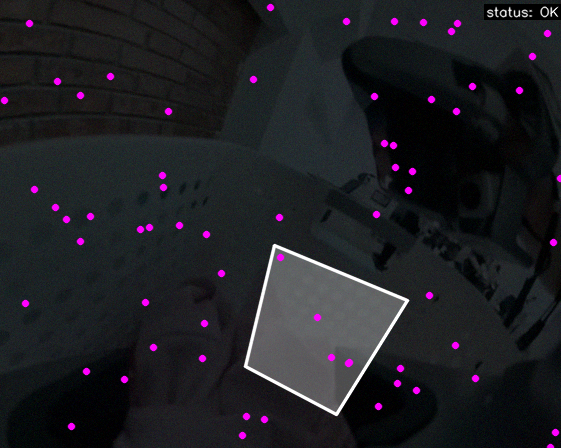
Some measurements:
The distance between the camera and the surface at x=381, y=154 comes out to 14.0 cm.
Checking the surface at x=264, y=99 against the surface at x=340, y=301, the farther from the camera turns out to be the surface at x=264, y=99.
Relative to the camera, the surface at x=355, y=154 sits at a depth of 519.8 cm.
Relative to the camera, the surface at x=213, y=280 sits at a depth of 18.2 cm.
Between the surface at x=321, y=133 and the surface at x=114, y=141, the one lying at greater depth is the surface at x=321, y=133.
